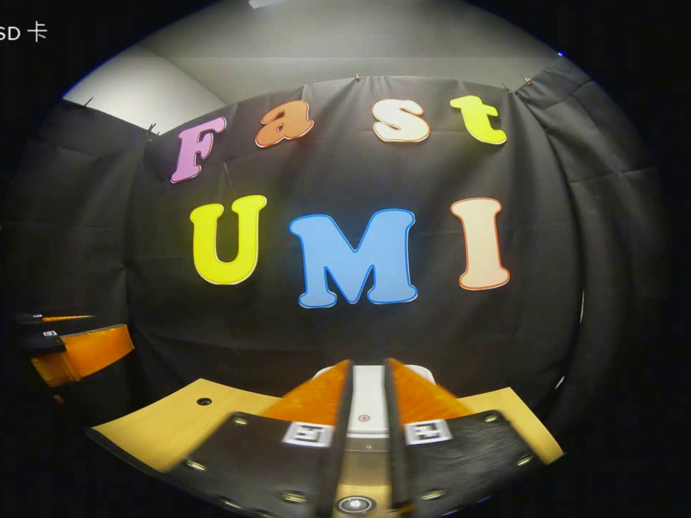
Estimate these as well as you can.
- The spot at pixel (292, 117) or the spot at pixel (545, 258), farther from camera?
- the spot at pixel (292, 117)
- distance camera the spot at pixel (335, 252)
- approx. 63.3 centimeters
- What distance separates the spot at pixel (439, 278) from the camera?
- approx. 60.2 centimeters
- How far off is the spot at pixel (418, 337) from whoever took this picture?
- approx. 60.7 centimeters
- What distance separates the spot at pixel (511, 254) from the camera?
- approx. 57.0 centimeters
